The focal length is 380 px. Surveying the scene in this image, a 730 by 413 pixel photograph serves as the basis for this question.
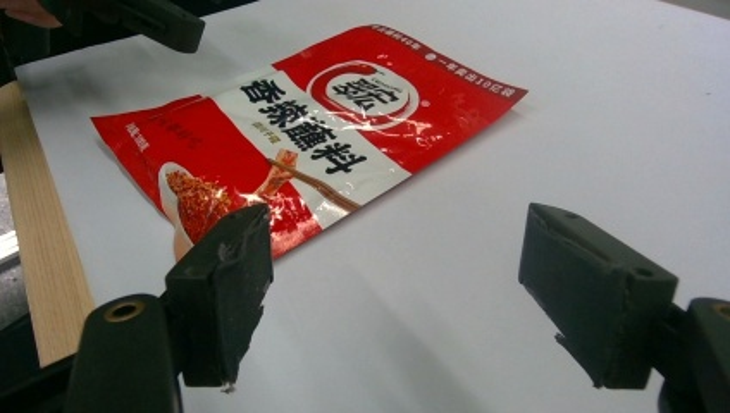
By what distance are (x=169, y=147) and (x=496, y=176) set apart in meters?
0.18

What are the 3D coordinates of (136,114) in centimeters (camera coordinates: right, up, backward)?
(-14.4, 5.8, -23.5)

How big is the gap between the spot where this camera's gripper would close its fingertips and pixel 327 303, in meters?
0.07

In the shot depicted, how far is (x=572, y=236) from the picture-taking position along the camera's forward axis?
8.2 cm

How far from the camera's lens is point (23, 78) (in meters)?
0.29

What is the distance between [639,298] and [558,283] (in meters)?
0.02

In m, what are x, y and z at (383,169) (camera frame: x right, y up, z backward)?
(0.010, 0.020, -0.206)

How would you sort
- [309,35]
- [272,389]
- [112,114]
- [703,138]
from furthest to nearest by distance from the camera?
[309,35] → [112,114] → [703,138] → [272,389]

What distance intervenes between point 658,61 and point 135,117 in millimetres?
377

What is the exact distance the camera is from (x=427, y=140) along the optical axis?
0.22 meters

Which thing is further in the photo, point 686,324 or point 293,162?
point 293,162

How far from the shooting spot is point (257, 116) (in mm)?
235

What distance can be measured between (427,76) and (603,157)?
0.12 m

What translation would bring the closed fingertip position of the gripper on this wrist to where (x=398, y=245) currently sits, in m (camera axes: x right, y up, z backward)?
(0.008, -0.013, -0.070)

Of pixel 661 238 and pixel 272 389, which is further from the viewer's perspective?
pixel 661 238

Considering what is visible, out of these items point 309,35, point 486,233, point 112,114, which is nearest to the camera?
point 486,233

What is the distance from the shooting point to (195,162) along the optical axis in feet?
0.65

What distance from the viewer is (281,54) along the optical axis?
0.30 metres

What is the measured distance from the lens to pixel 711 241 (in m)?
0.18

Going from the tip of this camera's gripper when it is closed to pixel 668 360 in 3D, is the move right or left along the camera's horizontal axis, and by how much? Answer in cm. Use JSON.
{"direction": "right", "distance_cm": 4.4}

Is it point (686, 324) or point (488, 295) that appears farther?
point (488, 295)

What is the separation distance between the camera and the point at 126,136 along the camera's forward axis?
0.22 meters

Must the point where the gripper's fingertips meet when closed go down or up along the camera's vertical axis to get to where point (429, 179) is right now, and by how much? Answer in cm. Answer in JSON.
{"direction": "up", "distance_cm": 2.1}

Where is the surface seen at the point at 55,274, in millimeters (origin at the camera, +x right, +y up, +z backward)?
(-150, -33, -181)

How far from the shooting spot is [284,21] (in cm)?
34.3

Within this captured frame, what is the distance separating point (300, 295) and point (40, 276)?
13.1 cm

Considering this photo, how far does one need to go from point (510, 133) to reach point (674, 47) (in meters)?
0.19
